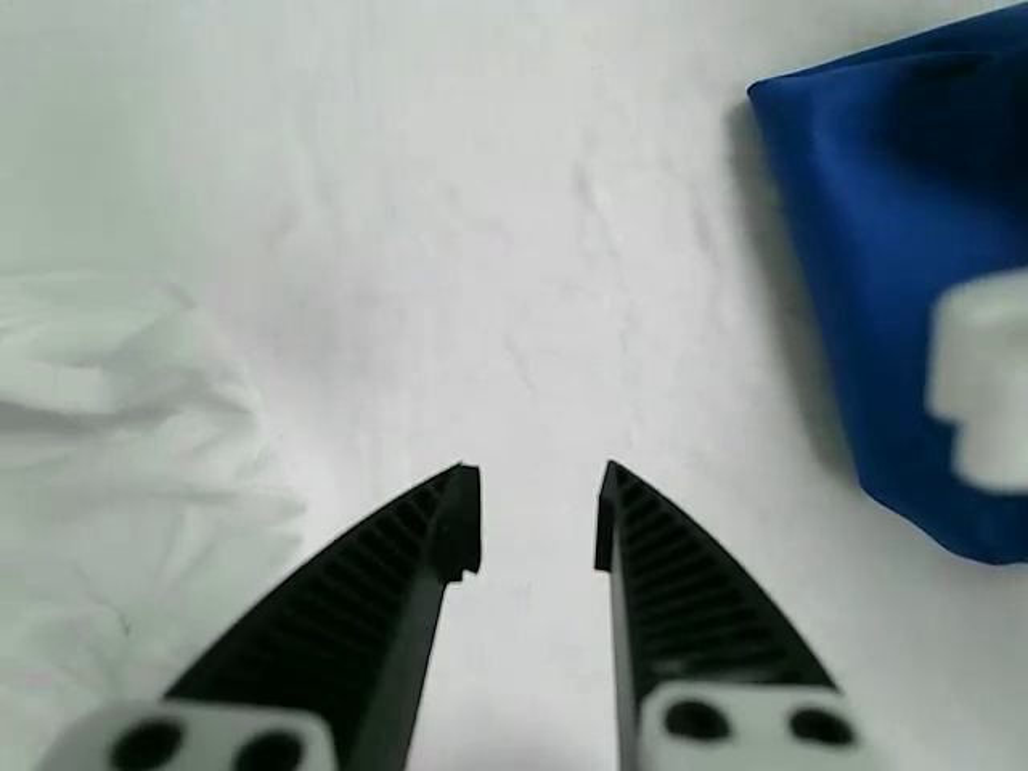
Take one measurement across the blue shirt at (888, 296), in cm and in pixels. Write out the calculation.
Physical size ~ 13.2 cm
Opposite edges: (888, 47), (888, 505)
Size in the image = 505 - 47 = 458 px
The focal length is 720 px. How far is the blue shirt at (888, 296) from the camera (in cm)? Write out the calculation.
Distance from the camera = focal length * physical size / size in the image = 720 * 13.2 / 458 = 20.8 cm
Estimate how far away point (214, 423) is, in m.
0.244
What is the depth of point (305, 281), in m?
0.238
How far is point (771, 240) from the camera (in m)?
0.220
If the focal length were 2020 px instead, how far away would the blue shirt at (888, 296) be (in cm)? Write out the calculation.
Distance from the camera = focal length * physical size / size in the image = 2020 * 13.2 / 458 = 58.2 cm
